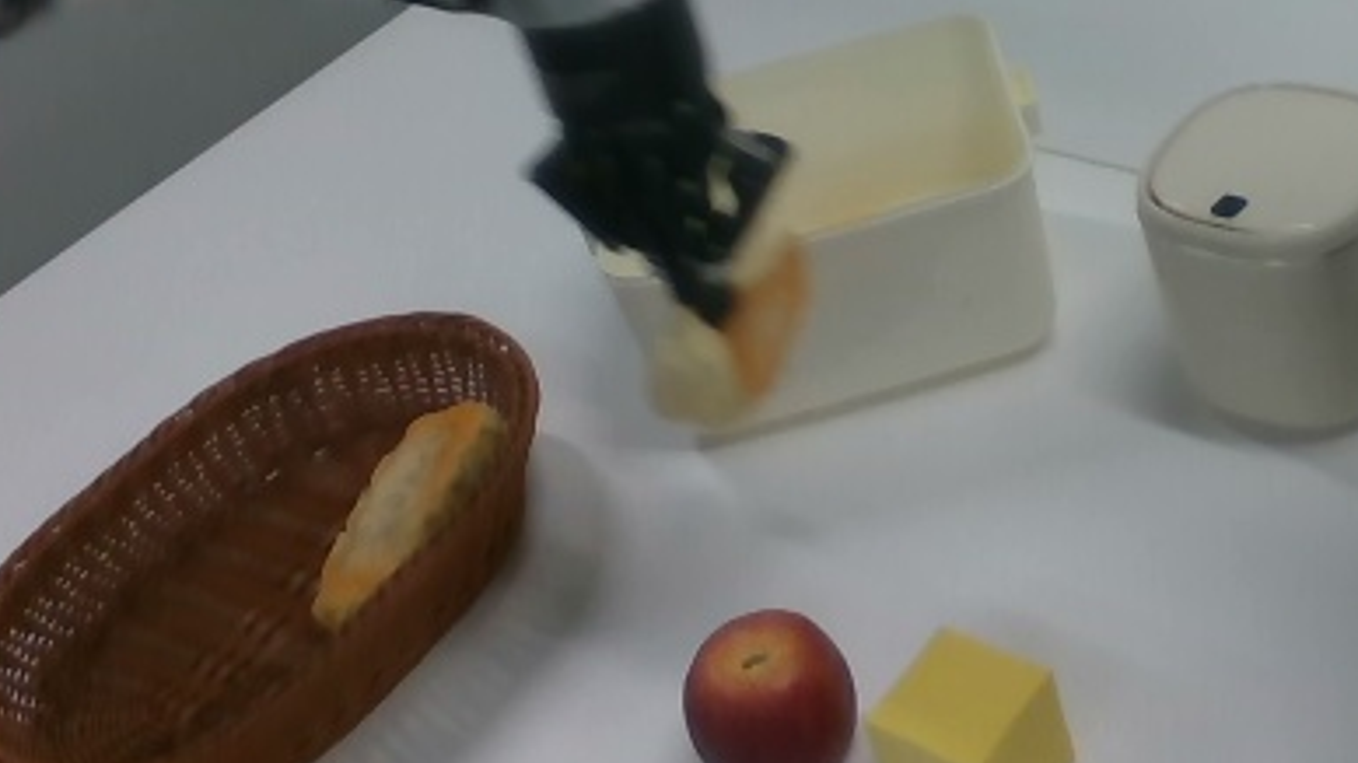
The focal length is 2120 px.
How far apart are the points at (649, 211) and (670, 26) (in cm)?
10.2
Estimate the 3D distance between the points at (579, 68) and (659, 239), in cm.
10.9
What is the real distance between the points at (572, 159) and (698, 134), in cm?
7.9
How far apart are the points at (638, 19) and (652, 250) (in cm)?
13.2
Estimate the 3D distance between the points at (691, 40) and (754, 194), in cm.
7.2
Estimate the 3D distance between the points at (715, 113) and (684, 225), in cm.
5.4
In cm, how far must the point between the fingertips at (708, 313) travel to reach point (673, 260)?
3.7
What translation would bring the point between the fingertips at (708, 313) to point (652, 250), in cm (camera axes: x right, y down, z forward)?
-2.2, -3.1, -2.9
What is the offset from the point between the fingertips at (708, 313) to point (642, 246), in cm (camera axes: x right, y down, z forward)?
-2.7, -3.3, -2.7
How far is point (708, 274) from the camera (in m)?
0.965
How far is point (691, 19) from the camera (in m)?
0.905
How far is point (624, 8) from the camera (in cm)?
89.5
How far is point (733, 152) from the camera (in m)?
0.920
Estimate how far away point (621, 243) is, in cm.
96.6
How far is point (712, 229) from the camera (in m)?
0.951
